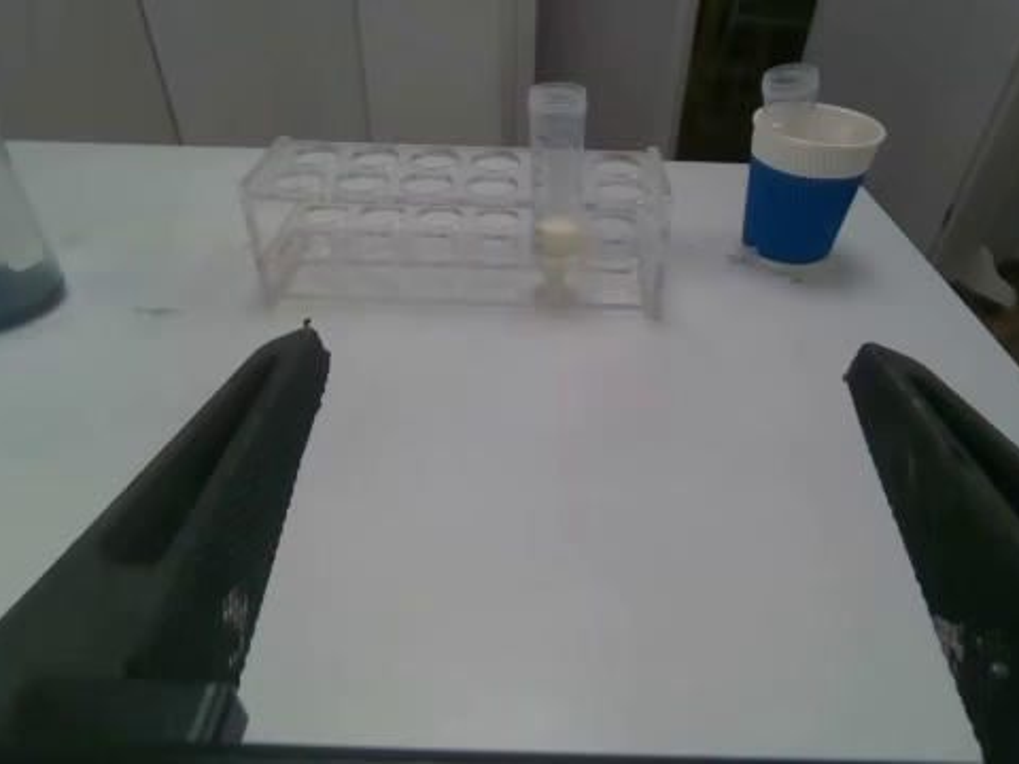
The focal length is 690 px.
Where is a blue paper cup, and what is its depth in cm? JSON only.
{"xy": [805, 177], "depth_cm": 40.7}
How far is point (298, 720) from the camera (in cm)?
22.8
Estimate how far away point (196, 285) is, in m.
0.43
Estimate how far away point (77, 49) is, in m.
1.24
